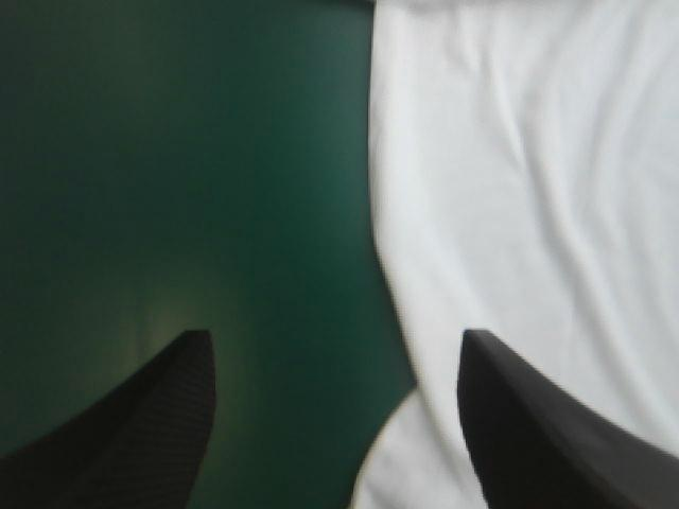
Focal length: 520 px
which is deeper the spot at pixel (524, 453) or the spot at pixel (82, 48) The spot at pixel (82, 48)
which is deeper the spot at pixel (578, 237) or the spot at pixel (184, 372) The spot at pixel (578, 237)
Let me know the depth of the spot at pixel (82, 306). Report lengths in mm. Roughly 300 mm
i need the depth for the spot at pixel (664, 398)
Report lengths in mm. Roughly 277 mm
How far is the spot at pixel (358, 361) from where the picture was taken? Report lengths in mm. Roughly 291 mm
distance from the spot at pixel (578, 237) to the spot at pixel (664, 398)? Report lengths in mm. Roughly 94 mm
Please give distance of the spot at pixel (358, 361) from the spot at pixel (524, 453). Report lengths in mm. Roughly 210 mm
